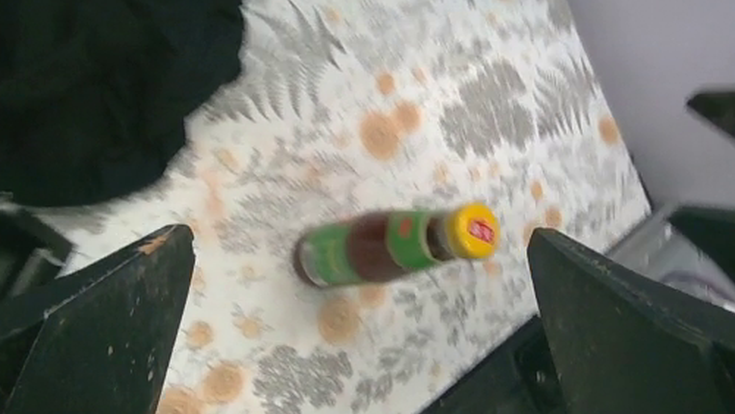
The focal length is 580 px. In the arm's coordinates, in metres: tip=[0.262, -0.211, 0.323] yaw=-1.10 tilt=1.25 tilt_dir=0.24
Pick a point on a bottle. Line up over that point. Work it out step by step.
Bottle: pixel (382, 245)
Going straight down, the gripper lands at: (114, 307)
Offset right in the image ≈ 0.133 m
Offset up in the image ≈ 0.038 m
Image right, in the arm's axes = (cos(yaw), sin(yaw)) = (cos(-1.10), sin(-1.10)) = (0.454, -0.891)
Image up, in the arm's axes = (-sin(yaw), cos(yaw)) = (0.891, 0.454)
Move = offset right × image right + offset up × image up = 0.133 × (0.454, -0.891) + 0.038 × (0.891, 0.454) = (0.094, -0.101) m
New position = tip + move = (0.262, -0.211) + (0.094, -0.101) = (0.356, -0.312) m
Distance to move = √(0.094² + (-0.101)²) = 0.138 m
Lined up before the move (within 0.02 m)? 0.138 ≥ 0.02, so no
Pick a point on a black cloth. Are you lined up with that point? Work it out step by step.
Black cloth: pixel (75, 21)
Going straight down, the gripper lands at: (114, 307)
Offset right in the image ≈ -0.059 m
Offset up in the image ≈ 0.160 m
Image right, in the arm's axes = (cos(yaw), sin(yaw)) = (cos(-1.10), sin(-1.10)) = (0.454, -0.891)
Image up, in the arm's axes = (-sin(yaw), cos(yaw)) = (0.891, 0.454)
Move = offset right × image right + offset up × image up = -0.059 × (0.454, -0.891) + 0.160 × (0.891, 0.454) = (0.116, 0.125) m
New position = tip + move = (0.262, -0.211) + (0.116, 0.125) = (0.378, -0.086) m
Distance to move = √(0.116² + 0.125²) = 0.171 m
Lined up (within 0.02 m)? 0.171 ≥ 0.02, so no
